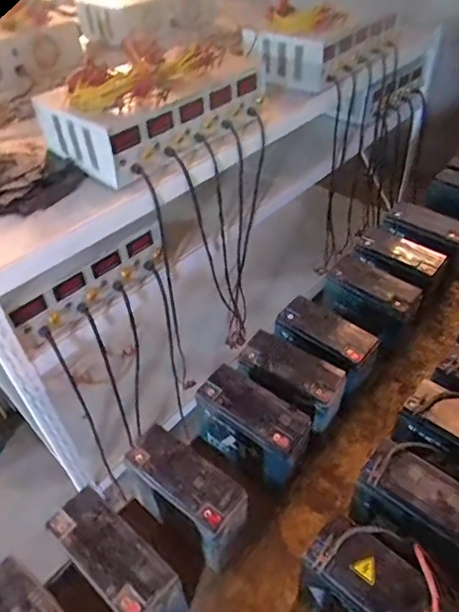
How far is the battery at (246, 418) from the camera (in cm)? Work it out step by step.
Edge pixels: (196, 392), (300, 459)
Physical size ≈ 20.4 cm
Size in the image = √((300 − 196)² + (459 − 392)²) = 124 px
Focal length ≈ 470 px
Distance = focal length × physical size ÷ size in the image = 470 × 20.4 ÷ 124 = 77.3 cm
